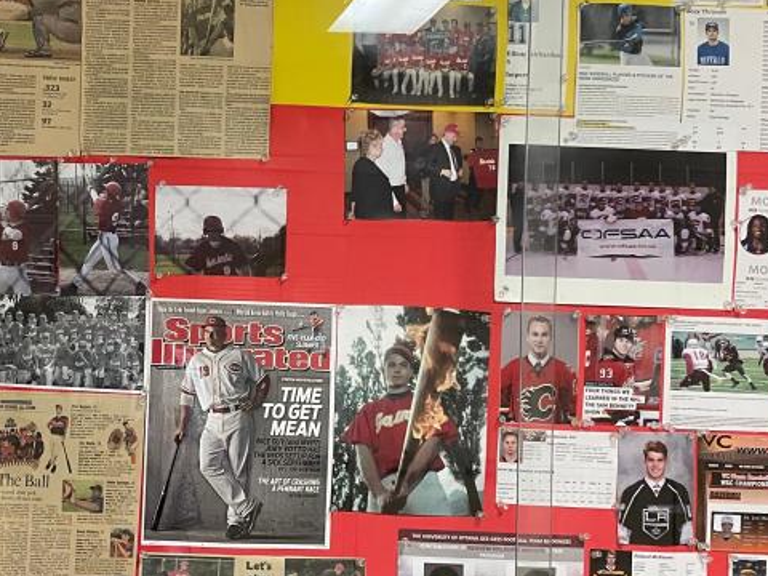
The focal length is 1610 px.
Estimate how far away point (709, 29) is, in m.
1.823
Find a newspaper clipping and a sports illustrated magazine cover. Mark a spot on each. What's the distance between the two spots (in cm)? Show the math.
Newspaper clipping: pixel (5, 511), depth ≈ 175.4 cm
Sports illustrated magazine cover: pixel (239, 424), depth ≈ 177.1 cm
Offset across the image ≈ 27.1 cm
Depth offset = 177.1 − 175.4 = 1.7 cm
Distance = √(offset across the image² + depth offset²) = √(27.1² + 1.7²) = 27.2 cm
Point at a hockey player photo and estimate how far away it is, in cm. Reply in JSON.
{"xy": [655, 490], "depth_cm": 181.0}
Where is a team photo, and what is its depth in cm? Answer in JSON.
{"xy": [66, 341], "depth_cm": 176.2}
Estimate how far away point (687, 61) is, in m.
1.819
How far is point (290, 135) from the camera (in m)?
1.782
